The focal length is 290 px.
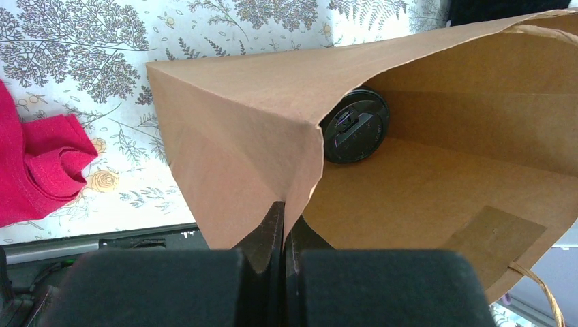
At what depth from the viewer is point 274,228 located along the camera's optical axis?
10.2 centimetres

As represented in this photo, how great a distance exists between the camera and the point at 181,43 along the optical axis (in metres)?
0.34

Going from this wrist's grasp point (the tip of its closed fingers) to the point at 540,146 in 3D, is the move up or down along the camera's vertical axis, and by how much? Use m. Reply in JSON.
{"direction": "up", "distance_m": 0.034}

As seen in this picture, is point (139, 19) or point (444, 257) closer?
point (444, 257)

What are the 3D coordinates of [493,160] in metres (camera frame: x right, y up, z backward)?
(0.177, 0.005, -0.253)

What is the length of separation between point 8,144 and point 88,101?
0.08 metres

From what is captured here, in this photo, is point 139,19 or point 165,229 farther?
point 165,229

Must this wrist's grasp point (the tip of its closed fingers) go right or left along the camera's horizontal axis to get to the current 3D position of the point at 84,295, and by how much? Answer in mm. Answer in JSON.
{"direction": "left", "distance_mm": 19}

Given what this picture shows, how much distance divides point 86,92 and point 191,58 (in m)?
0.12

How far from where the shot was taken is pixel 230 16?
0.35 metres

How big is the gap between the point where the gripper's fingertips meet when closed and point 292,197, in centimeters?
3.0

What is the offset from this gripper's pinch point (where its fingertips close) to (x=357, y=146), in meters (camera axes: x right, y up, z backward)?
(0.074, 0.041, -0.167)

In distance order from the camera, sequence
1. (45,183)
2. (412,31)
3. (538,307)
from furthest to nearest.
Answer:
(538,307)
(412,31)
(45,183)

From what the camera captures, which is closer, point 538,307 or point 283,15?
point 283,15

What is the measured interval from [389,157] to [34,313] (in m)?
0.34

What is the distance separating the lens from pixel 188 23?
0.34m

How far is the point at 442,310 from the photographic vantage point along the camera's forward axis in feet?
0.10

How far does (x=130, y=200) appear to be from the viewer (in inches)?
13.49

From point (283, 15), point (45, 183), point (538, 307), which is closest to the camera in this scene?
point (45, 183)

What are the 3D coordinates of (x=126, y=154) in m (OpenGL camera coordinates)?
(-0.187, 0.013, -0.331)

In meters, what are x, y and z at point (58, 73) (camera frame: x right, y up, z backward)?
(-0.231, 0.093, -0.289)

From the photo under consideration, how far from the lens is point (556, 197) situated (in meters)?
0.21

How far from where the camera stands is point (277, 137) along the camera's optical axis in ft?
0.36

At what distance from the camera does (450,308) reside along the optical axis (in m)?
0.03

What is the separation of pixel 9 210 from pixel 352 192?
0.32 metres

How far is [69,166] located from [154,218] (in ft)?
0.36

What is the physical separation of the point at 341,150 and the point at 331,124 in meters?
0.04
